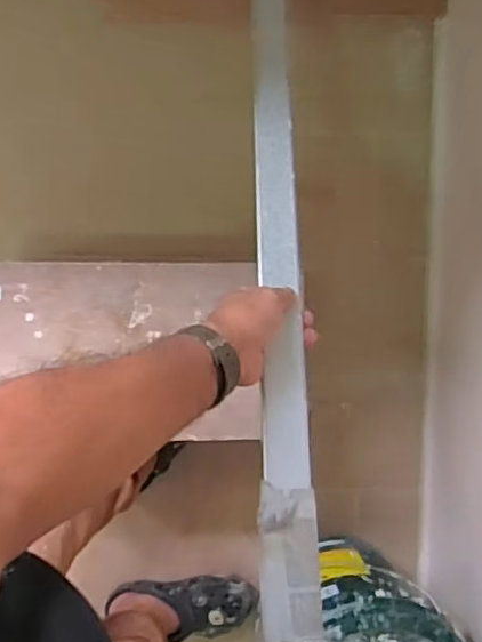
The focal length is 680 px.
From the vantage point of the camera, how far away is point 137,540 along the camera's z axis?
3.857 feet

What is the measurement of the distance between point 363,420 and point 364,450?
0.176 feet

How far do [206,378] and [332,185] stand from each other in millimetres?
768

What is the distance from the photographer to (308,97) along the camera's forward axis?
113.3 cm

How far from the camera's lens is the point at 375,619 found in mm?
849

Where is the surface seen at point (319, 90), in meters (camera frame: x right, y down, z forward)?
(0.130, -0.376, 1.130)

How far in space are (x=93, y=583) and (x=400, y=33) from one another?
104.3cm

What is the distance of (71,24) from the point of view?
3.614 ft

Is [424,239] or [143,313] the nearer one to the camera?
[143,313]

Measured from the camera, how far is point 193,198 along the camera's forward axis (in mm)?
1137

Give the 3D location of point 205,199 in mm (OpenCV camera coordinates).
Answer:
(-57, -198, 1133)

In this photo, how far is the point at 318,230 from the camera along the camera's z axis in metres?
1.167

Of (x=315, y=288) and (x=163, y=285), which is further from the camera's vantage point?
(x=315, y=288)

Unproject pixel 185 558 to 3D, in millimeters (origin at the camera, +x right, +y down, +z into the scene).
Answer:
(-96, 412, 1168)

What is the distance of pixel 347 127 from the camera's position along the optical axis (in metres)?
1.138

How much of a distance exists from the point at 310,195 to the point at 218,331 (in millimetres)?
724

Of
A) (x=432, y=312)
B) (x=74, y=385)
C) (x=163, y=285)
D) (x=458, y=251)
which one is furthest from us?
(x=432, y=312)

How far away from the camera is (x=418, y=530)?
1.175m

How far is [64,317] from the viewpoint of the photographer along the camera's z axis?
2.968ft

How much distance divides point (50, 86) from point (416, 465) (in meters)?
0.878

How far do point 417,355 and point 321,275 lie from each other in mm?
216

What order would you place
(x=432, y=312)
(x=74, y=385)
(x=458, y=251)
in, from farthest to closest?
(x=432, y=312) → (x=458, y=251) → (x=74, y=385)

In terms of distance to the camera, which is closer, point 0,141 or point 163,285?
point 163,285
